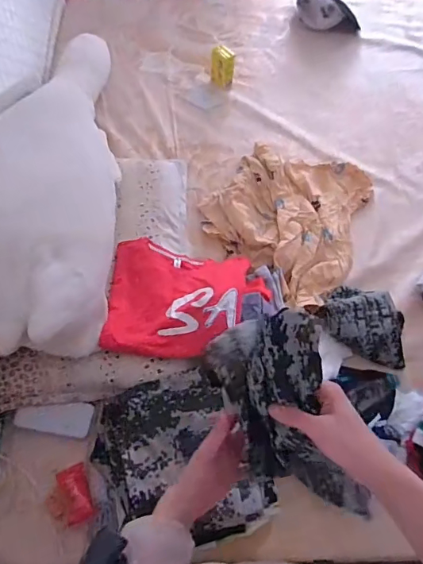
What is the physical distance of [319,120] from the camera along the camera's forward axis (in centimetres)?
137.9

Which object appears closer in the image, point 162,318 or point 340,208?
point 162,318

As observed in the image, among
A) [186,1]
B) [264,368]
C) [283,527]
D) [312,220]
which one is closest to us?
[264,368]

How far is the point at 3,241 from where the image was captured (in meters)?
0.805

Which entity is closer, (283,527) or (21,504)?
(283,527)

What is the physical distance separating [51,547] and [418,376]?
90.2 cm

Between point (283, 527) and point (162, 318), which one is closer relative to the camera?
point (283, 527)

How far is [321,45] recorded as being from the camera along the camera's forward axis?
151.4cm

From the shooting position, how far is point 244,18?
63.89 inches

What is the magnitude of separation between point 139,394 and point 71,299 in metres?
0.238

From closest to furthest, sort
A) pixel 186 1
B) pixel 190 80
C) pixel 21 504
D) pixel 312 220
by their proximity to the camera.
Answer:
pixel 21 504 → pixel 312 220 → pixel 190 80 → pixel 186 1

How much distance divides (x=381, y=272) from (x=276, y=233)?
11.74 inches

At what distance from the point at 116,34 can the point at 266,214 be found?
34.43 inches

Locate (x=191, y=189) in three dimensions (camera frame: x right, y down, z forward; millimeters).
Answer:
(-55, -256, 1249)

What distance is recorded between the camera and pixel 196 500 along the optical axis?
0.529m

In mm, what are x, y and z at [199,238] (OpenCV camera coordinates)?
(-31, -113, 1176)

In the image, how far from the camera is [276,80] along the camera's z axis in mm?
1468

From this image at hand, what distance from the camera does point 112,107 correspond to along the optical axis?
138.4 cm

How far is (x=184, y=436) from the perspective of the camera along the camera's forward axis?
2.918ft

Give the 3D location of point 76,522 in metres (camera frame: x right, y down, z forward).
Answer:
(-0.261, 0.464, 0.863)

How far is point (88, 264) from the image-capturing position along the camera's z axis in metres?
0.853

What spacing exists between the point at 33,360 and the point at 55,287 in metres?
0.210

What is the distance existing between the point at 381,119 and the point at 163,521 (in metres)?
1.297
